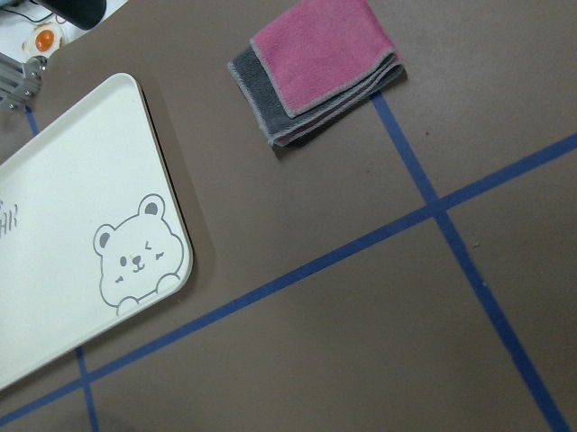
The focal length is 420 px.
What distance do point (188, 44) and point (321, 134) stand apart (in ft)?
0.688

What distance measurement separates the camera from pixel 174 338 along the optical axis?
425mm

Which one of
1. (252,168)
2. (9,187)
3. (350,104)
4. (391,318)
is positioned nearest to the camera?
(391,318)

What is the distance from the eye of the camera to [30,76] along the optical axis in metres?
0.528

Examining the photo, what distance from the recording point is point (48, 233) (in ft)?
1.706

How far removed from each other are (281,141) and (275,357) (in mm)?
195

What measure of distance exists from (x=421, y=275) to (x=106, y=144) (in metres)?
0.392

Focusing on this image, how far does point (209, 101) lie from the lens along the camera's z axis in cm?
44.5

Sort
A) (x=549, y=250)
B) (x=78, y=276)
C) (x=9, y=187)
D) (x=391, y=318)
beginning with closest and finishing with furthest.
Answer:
(x=549, y=250) < (x=391, y=318) < (x=78, y=276) < (x=9, y=187)

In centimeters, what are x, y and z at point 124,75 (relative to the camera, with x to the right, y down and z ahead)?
(-19.2, -16.3, 48.6)

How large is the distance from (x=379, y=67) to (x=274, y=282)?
0.207m

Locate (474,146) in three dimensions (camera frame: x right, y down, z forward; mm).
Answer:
(139, -51, 310)

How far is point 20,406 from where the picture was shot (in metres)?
0.534

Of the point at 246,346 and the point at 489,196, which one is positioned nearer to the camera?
the point at 489,196

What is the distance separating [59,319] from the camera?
50.1cm

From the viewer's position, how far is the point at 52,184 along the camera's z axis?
1.717 feet

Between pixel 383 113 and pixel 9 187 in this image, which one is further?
pixel 9 187

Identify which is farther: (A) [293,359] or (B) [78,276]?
(B) [78,276]

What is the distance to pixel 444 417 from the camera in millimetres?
298

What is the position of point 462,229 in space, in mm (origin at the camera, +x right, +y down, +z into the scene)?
(128, 11, 308)

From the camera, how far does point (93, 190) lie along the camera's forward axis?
0.498 m

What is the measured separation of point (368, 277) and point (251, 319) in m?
0.119

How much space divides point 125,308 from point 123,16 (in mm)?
364
